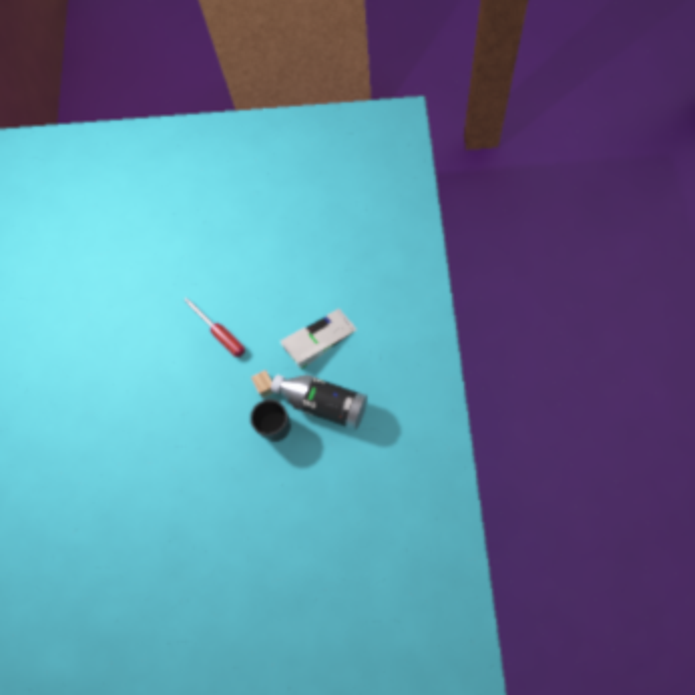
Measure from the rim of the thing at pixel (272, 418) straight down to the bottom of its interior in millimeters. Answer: 56 mm
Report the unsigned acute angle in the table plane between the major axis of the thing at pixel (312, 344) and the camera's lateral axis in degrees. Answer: 37°
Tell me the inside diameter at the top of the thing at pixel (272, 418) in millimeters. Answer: 56 mm
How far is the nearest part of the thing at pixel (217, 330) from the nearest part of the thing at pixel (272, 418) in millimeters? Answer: 117 mm
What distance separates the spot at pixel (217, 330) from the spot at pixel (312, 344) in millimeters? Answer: 171 mm
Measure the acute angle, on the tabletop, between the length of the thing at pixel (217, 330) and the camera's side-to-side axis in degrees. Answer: 46°
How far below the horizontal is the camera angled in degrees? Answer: 67°
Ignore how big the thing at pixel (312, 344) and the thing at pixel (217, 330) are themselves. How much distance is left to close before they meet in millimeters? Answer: 66 mm
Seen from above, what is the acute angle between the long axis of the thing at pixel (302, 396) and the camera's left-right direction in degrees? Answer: 21°
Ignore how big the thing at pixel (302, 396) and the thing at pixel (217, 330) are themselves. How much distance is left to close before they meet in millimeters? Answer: 86 mm
